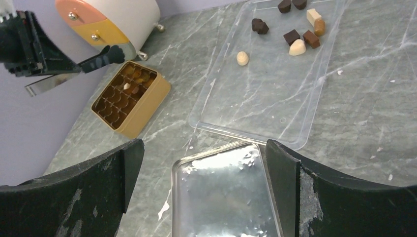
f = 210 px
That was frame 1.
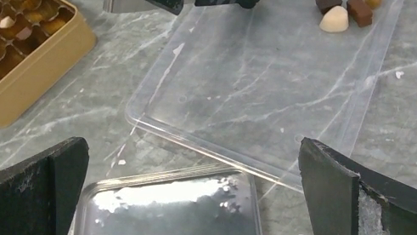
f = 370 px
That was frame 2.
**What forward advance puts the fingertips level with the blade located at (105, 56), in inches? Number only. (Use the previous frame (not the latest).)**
13.4

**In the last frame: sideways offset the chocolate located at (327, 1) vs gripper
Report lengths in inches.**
right: 6.0

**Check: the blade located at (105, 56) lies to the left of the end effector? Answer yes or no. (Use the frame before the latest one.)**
Yes.

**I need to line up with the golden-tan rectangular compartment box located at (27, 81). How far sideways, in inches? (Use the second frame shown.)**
left: 8.7

